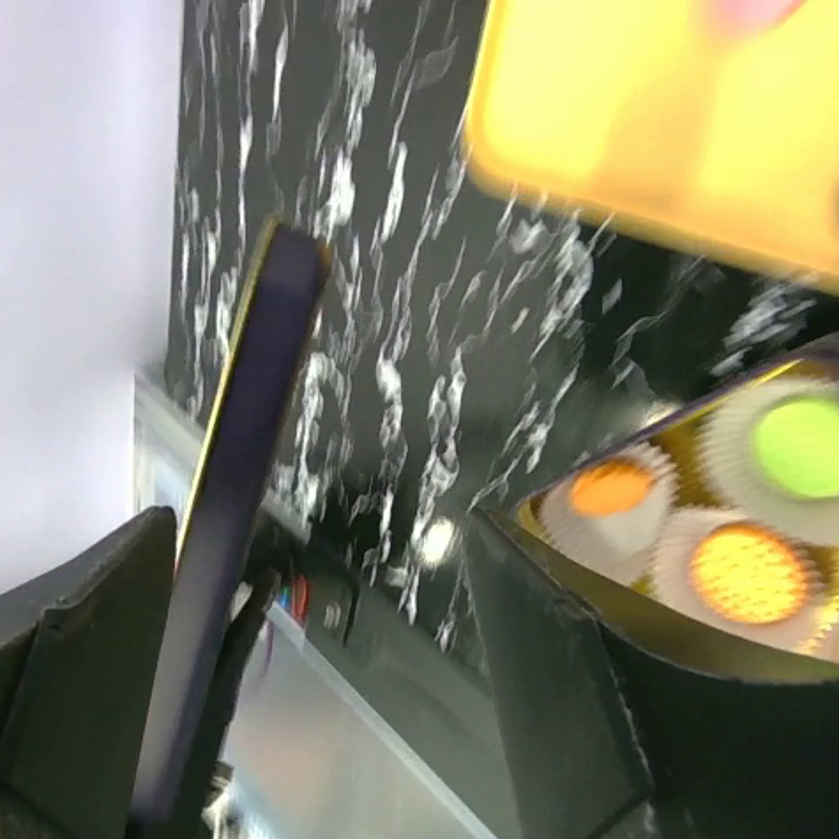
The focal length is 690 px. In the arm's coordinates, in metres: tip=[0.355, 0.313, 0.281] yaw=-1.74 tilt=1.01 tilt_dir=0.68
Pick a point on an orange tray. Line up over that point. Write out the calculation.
Orange tray: at (726, 145)
Where the gripper would land: (741, 376)
Offset right in the picture ≈ -0.027 m
Offset up in the picture ≈ 0.097 m
Picture right, in the arm's axes = (cos(yaw), sin(yaw)) = (cos(-1.74), sin(-1.74)) = (-0.168, -0.986)
Picture up, in the arm's axes = (-sin(yaw), cos(yaw)) = (0.986, -0.168)
Move = offset right · picture right + offset up · picture up = -0.027 · (-0.168, -0.986) + 0.097 · (0.986, -0.168) = (0.100, 0.010) m
Goal = tip + move = (0.355, 0.313) + (0.100, 0.010) = (0.455, 0.323) m
Length of the move = √(0.100² + 0.010²) = 0.100 m
Lined up before moving (within 0.02 m)? 0.100 ≥ 0.02, so no
